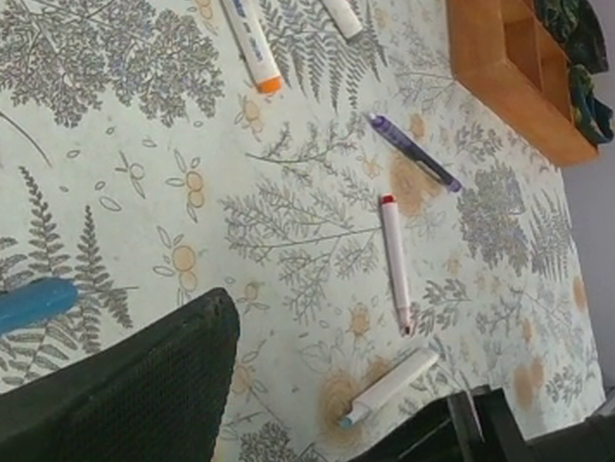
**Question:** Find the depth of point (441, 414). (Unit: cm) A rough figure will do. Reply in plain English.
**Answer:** Point (441, 414) has a depth from the camera of 36 centimetres.

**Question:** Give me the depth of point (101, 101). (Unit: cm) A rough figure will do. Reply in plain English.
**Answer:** From where the picture was taken, point (101, 101) is about 32 centimetres away.

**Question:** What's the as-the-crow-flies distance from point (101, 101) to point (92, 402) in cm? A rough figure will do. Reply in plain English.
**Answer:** Straight-line distance, point (101, 101) to point (92, 402): 24 centimetres.

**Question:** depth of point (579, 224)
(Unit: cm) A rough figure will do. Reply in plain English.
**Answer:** The estimated depth of point (579, 224) from the camera is 86 centimetres.

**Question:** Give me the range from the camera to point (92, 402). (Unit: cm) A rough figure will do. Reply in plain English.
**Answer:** Looking through the camera, point (92, 402) is about 10 centimetres away.

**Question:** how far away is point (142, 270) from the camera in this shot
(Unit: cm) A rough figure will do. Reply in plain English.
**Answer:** The camera depth at point (142, 270) is 32 centimetres.

